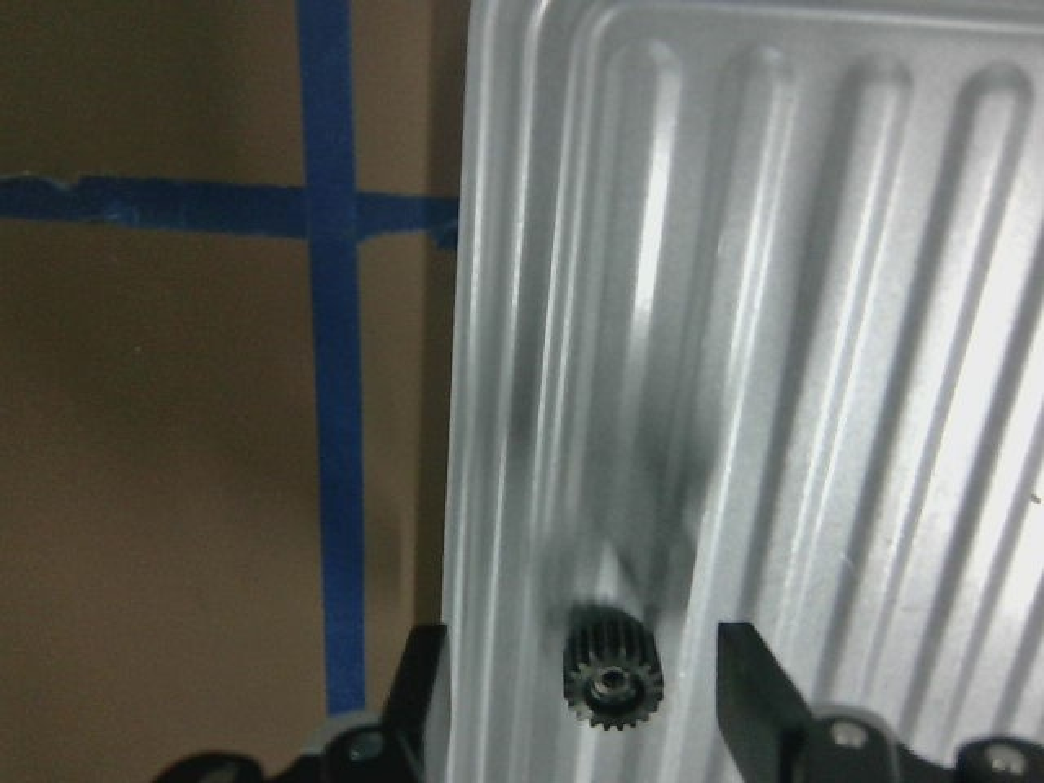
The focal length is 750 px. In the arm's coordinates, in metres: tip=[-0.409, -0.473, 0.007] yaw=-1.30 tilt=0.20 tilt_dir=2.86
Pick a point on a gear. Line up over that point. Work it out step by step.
Gear: pixel (610, 661)
Spot straight below the gripper: (582, 669)
Gap right in the image ≈ 0.006 m
Gap up in the image ≈ 0.003 m
Image right, in the arm's axes = (cos(yaw), sin(yaw)) = (cos(-1.30), sin(-1.30)) = (0.267, -0.964)
Image up, in the arm's axes = (-sin(yaw), cos(yaw)) = (0.964, 0.267)
Move = gap right × image right + gap up × image up = 0.006 × (0.267, -0.964) + 0.003 × (0.964, 0.267) = (0.004, -0.005) m
Target = tip + move = (-0.409, -0.473) + (0.004, -0.005) = (-0.405, -0.478) m
Length of the move = √(0.004² + (-0.005)²) = 0.006 m
Lined up to begin with (within 0.02 m)? 0.006 < 0.02, so yes
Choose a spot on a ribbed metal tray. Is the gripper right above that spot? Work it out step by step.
Ribbed metal tray: pixel (747, 374)
Spot straight below the gripper: (582, 669)
Gap right in the image ≈ 0.032 m
Gap up in the image ≈ 0.063 m
Image right, in the arm's axes = (cos(yaw), sin(yaw)) = (cos(-1.30), sin(-1.30)) = (0.267, -0.964)
Image up, in the arm's axes = (-sin(yaw), cos(yaw)) = (0.964, 0.267)
Move = gap right × image right + gap up × image up = 0.032 × (0.267, -0.964) + 0.063 × (0.964, 0.267) = (0.069, -0.014) m
Target = tip + move = (-0.409, -0.473) + (0.069, -0.014) = (-0.340, -0.487) m
Length of the move = √(0.069² + (-0.014)²) = 0.070 m
Lined up (within 0.02 m)? 0.070 ≥ 0.02, so no
